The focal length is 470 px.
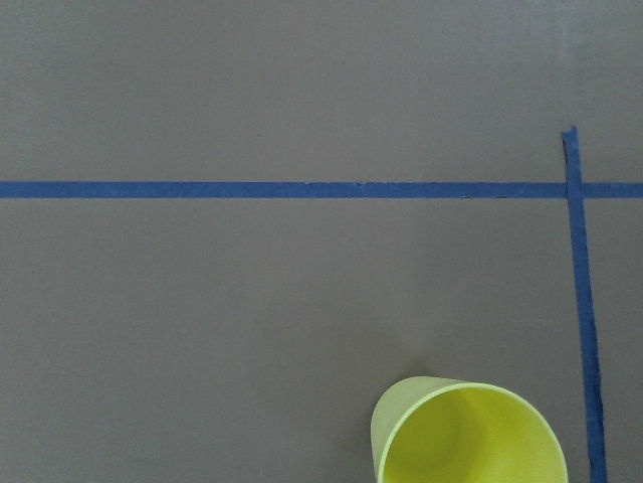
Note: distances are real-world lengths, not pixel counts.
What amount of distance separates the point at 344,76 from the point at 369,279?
126mm

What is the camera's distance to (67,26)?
284 millimetres

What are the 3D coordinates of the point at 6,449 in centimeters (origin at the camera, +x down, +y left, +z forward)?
(11.2, 17.2, 25.3)

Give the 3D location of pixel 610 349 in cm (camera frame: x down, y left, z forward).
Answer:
(6.3, -17.3, 27.9)

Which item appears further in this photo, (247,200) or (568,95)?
(568,95)

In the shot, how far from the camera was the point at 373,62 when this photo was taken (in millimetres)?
293

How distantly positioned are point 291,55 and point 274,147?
6.0 cm

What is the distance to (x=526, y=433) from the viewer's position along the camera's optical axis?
0.702ft

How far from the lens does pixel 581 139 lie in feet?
0.967

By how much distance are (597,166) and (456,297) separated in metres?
0.124

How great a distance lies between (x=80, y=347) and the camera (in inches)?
10.29

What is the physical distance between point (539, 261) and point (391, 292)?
0.093 meters

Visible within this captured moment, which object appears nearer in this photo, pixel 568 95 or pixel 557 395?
pixel 557 395

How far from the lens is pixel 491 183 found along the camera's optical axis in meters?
0.288

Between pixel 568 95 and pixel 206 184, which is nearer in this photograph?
pixel 206 184

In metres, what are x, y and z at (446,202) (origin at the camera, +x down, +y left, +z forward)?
(-0.025, -0.076, 0.284)

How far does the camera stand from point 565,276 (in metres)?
0.283

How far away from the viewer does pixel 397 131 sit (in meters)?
0.288

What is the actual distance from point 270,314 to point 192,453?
87 mm

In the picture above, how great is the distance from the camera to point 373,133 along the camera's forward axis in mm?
287

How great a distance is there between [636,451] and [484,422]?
0.106 meters
